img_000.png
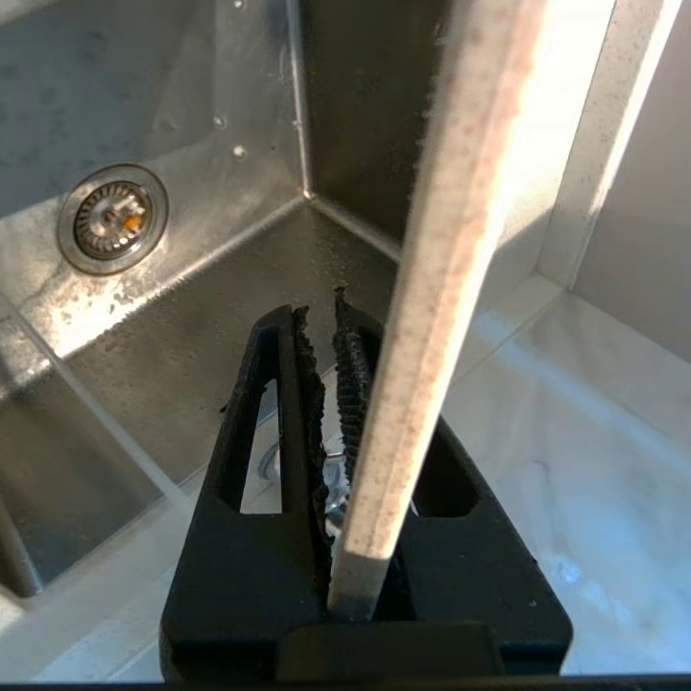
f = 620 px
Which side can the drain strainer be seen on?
left
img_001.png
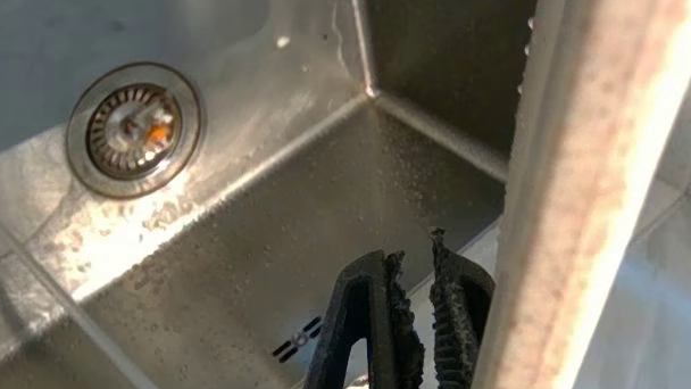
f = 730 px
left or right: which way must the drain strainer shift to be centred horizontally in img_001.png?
right
